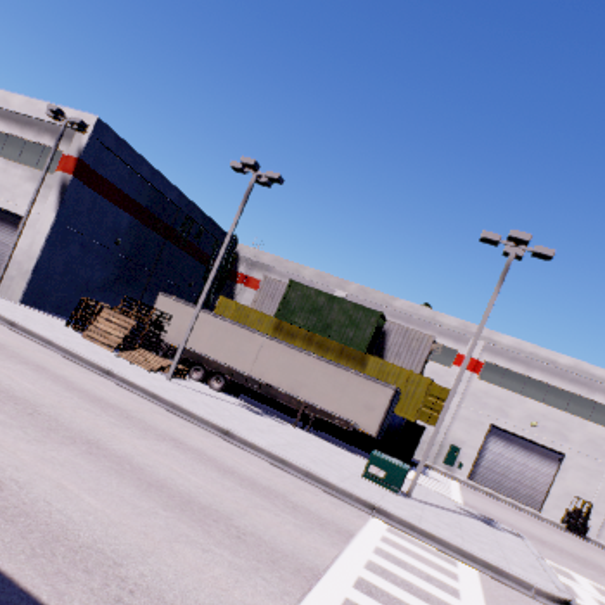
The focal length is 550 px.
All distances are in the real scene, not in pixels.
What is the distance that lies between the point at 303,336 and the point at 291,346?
15.9 feet

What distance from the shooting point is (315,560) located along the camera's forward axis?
380 inches

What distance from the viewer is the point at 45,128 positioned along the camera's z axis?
30.3 metres

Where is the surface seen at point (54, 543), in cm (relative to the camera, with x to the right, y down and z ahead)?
(-293, 285, 599)

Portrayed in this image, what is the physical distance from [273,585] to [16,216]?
94.6ft

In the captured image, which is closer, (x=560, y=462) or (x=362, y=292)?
(x=560, y=462)

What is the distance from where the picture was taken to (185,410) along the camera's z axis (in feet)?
58.7

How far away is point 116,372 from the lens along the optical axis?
62.2 ft

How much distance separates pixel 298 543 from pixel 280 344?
2123 centimetres

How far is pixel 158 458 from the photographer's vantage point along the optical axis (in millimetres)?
11513

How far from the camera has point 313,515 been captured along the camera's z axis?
12.7 meters

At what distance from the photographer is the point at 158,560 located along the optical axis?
681 centimetres

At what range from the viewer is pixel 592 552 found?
3206 cm

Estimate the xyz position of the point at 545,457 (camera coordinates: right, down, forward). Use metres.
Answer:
(16.84, 11.17, 41.44)

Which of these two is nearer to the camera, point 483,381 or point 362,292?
point 483,381

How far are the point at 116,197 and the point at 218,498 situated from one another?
2649cm

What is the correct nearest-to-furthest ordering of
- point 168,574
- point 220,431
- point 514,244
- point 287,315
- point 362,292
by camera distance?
point 168,574
point 220,431
point 514,244
point 287,315
point 362,292

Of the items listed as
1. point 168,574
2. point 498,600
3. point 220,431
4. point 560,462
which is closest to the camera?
point 168,574

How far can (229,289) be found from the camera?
49.6 m

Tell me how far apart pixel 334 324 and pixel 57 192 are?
1806 centimetres

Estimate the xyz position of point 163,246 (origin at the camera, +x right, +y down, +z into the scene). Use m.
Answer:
(-10.20, -3.95, 39.25)

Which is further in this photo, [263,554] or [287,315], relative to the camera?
[287,315]

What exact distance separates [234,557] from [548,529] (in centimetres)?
3160
